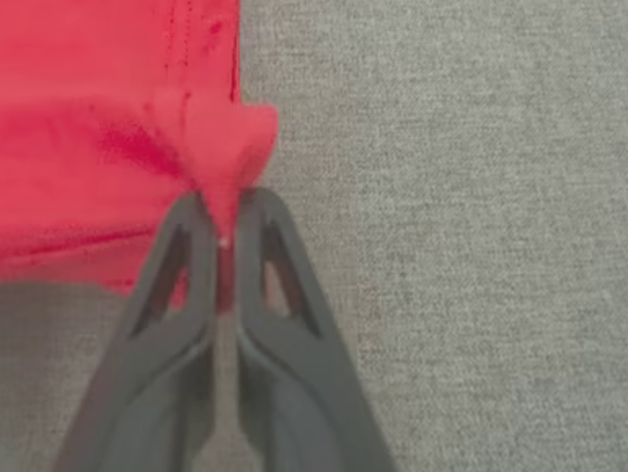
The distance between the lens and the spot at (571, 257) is 0.190 metres.
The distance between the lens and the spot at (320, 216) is 0.188 metres.
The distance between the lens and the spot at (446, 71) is 0.210 metres.
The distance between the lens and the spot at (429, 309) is 0.182 metres.
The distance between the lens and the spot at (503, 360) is 0.178 metres.
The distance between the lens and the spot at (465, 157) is 0.199 metres.
